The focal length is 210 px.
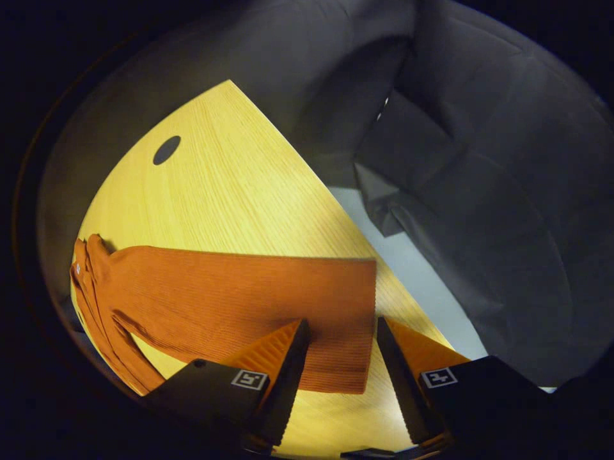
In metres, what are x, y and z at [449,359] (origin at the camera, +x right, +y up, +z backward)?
(0.066, -0.074, -0.063)

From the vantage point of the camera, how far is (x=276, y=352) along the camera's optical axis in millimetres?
93

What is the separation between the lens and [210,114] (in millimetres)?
234

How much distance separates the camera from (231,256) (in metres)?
0.170

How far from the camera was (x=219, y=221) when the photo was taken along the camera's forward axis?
182mm

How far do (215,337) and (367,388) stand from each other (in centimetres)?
14.0

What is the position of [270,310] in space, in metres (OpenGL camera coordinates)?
(-0.030, -0.070, -0.147)

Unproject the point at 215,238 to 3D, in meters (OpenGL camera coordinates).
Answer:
(-0.086, -0.008, -0.178)

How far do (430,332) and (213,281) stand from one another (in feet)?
0.616

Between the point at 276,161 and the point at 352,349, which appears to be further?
the point at 276,161

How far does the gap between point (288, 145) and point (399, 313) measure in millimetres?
199

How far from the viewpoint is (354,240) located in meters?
0.155

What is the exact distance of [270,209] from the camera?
175mm

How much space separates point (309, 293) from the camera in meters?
0.147

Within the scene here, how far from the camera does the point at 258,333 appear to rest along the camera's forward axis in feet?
0.461

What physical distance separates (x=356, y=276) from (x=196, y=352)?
17.4 centimetres

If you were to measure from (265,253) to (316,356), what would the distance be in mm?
101

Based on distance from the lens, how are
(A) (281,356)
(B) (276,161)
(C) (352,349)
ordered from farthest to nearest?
(B) (276,161), (C) (352,349), (A) (281,356)

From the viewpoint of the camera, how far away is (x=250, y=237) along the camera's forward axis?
171 millimetres

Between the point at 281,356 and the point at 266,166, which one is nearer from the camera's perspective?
the point at 281,356

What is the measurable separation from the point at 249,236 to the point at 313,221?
57mm

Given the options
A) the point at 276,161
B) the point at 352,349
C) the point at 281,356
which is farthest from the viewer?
the point at 276,161
